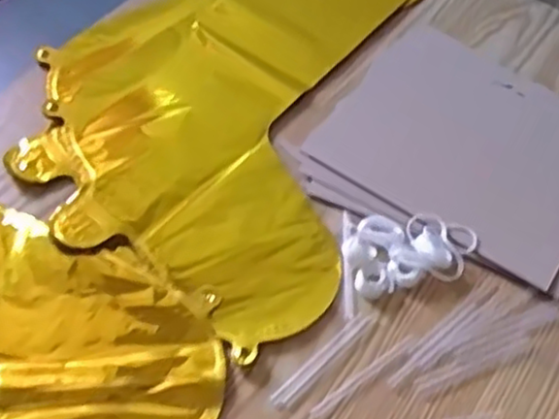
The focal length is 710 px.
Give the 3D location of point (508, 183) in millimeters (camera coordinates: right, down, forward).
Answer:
(168, -19, 515)

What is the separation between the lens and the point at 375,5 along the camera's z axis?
0.625 meters

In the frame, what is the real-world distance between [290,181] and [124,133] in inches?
4.90

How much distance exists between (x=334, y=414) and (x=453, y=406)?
7.0 centimetres

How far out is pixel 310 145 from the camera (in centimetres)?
52.0

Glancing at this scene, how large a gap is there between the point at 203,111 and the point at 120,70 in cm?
7.3

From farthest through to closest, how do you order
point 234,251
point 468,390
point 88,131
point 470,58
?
1. point 470,58
2. point 88,131
3. point 234,251
4. point 468,390

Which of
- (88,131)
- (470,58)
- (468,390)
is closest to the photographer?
(468,390)

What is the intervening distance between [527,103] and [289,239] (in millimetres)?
231

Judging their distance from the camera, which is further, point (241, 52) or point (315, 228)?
point (241, 52)

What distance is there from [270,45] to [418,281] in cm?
25.1

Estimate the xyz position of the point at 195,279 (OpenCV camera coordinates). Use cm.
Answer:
(-5.3, 4.4, 44.8)

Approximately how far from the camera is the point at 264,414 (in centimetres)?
40.4

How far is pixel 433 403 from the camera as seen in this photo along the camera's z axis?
412 millimetres

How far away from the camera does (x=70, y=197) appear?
18.73 inches

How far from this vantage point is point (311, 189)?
19.58 inches

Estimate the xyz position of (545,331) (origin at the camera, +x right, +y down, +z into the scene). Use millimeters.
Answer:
(167, 76, 442)

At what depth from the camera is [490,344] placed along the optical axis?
1.428 ft

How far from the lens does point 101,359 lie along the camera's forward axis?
0.417 m

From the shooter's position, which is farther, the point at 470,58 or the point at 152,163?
the point at 470,58

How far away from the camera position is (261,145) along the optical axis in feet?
1.699

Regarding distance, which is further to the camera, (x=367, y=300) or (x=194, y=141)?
(x=194, y=141)

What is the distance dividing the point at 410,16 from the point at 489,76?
0.096 metres
